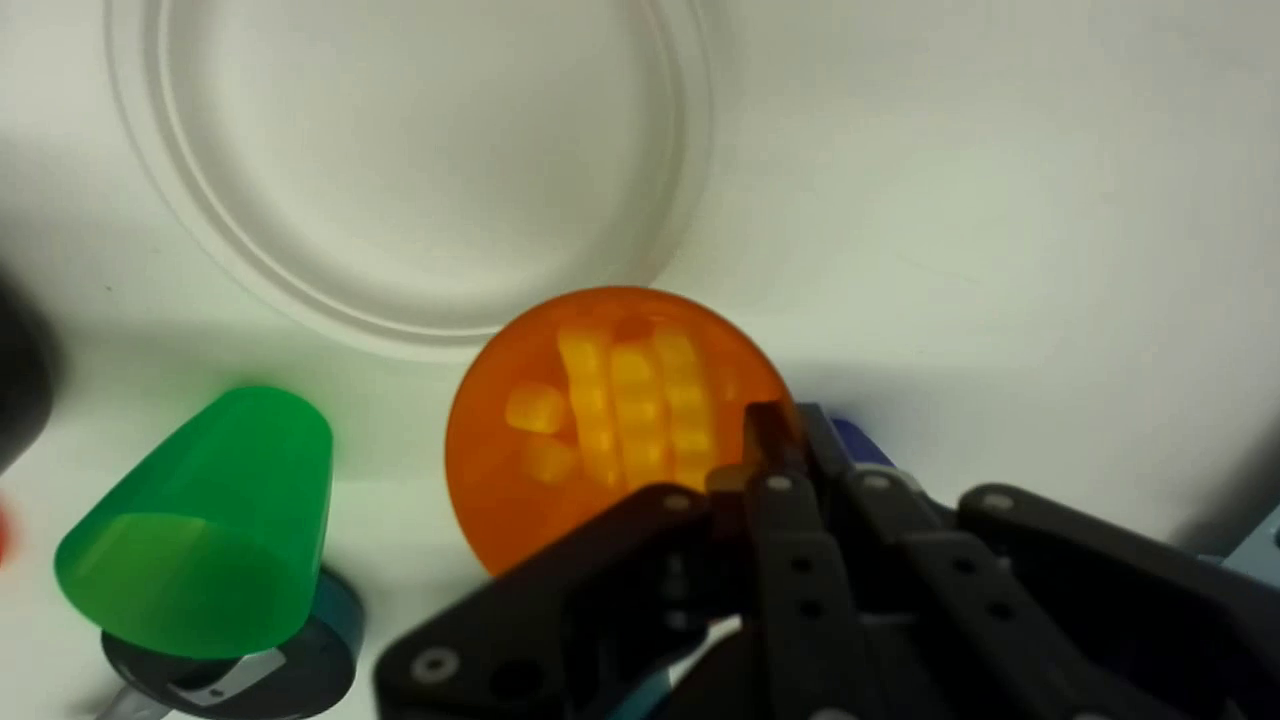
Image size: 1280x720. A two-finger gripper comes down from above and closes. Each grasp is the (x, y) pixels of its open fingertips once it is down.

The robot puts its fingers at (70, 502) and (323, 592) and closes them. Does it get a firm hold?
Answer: Yes

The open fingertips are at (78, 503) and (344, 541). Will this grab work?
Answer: Yes

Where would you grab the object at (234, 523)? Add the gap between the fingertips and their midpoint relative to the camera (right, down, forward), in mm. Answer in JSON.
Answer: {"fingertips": [[78, 485], [340, 570]], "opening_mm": 90, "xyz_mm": [-153, 61, 264]}

